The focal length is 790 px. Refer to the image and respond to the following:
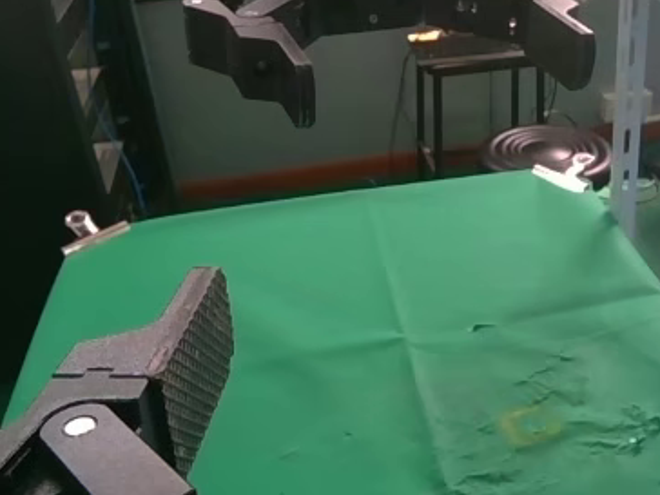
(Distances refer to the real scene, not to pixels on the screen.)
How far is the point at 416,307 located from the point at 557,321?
0.136 meters

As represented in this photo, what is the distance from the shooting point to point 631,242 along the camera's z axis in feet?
2.663

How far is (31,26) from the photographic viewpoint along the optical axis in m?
1.684

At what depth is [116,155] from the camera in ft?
7.293

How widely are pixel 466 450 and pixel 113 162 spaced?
1755 millimetres

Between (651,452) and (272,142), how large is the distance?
7.184 feet

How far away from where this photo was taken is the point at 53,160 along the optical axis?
184.4 centimetres

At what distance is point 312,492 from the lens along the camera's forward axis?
59.0 cm

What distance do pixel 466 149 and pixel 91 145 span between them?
51.25 inches

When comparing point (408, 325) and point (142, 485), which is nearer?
point (142, 485)

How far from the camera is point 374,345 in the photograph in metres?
0.722

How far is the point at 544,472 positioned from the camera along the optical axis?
572mm

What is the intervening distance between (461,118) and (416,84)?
0.765 feet

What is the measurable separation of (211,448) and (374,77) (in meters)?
2.055

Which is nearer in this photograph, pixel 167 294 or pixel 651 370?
pixel 651 370

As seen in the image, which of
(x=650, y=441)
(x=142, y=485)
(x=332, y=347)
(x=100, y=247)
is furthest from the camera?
(x=100, y=247)

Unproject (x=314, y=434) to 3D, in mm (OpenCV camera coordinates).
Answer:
(-10, 149, 639)

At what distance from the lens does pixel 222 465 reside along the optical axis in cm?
62.6

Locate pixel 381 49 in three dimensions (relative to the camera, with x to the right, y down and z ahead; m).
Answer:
(0.169, -0.625, 2.501)

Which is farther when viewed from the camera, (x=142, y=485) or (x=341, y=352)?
(x=341, y=352)

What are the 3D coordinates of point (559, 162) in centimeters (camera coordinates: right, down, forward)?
(56.7, -21.0, 189.6)

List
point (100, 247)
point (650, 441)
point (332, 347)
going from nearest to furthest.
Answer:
point (650, 441) → point (332, 347) → point (100, 247)

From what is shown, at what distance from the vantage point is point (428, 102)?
2.572m
